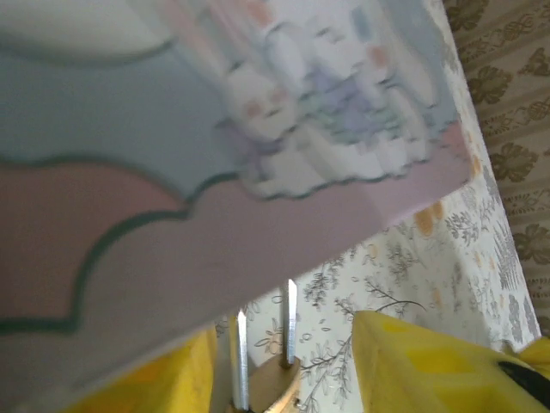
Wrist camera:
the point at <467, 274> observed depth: 32.4 cm.
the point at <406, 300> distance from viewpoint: 22.1 cm.
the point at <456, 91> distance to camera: 48.0 cm.
